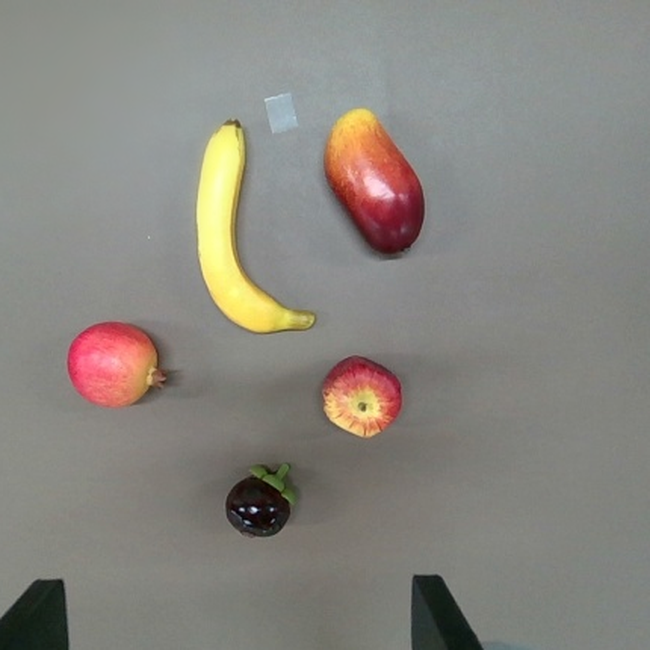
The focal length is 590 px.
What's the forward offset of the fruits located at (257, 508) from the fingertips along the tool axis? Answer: 0.370 metres
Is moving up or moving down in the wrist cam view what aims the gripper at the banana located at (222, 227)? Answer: up
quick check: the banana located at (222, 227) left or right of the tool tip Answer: left
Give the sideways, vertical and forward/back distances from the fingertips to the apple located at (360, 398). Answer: right by 0.079 metres, then up by 0.007 metres, then forward by 0.344 metres
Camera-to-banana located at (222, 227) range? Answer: 0.517 metres
